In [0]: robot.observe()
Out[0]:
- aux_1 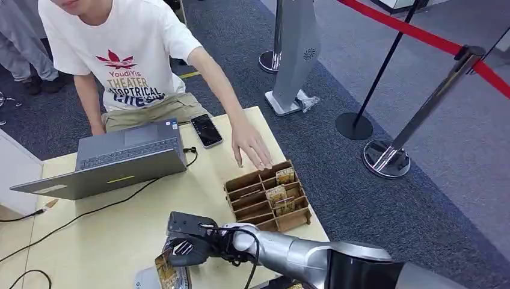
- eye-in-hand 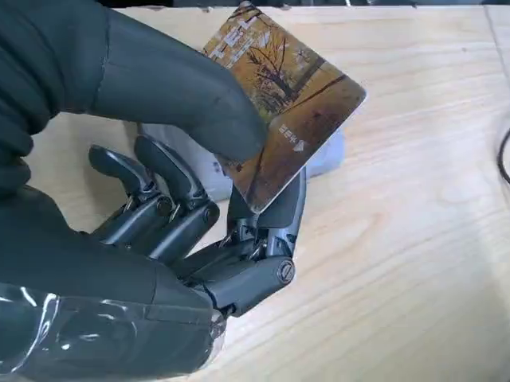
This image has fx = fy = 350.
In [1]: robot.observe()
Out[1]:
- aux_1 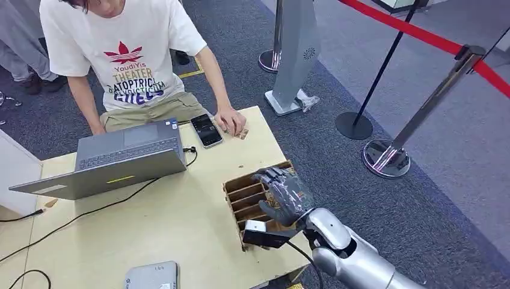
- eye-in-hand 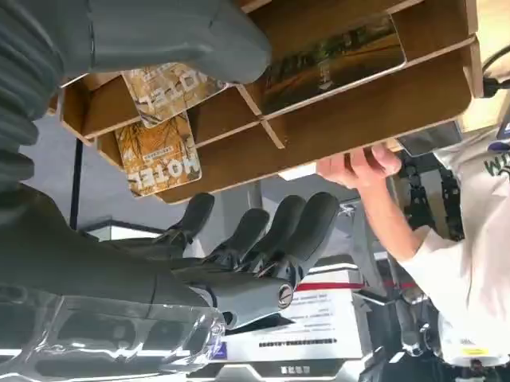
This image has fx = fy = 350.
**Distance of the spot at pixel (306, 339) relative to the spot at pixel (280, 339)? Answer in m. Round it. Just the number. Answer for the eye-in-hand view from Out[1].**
0.45

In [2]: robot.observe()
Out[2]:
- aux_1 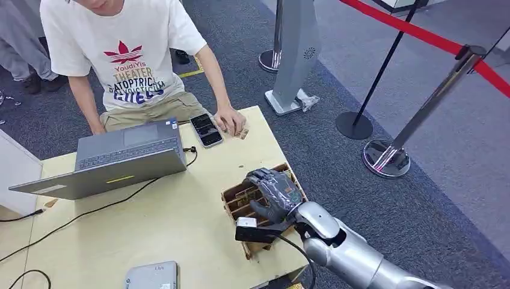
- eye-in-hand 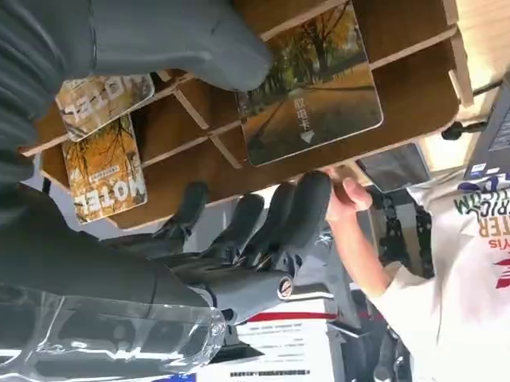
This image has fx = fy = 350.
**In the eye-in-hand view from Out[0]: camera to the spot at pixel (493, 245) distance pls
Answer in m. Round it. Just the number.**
0.32

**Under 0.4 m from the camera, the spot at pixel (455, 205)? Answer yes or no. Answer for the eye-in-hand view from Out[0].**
Yes.

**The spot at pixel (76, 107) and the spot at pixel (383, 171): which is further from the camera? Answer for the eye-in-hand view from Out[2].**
spot at pixel (383, 171)

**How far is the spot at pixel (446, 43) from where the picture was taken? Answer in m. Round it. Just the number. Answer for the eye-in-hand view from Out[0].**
0.32

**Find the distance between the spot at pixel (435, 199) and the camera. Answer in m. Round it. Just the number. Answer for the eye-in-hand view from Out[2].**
0.79

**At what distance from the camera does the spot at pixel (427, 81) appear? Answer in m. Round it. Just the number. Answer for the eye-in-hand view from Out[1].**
0.17

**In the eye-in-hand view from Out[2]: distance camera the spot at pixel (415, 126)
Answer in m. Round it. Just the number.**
0.15

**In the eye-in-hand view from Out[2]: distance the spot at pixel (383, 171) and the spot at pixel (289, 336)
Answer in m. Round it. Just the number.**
5.94

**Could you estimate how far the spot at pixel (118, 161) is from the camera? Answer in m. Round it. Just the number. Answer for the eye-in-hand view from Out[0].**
0.15

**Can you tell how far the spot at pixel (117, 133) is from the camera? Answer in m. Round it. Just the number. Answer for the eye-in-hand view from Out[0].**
0.19

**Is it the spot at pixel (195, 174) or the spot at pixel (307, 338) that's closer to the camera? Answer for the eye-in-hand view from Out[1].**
spot at pixel (195, 174)

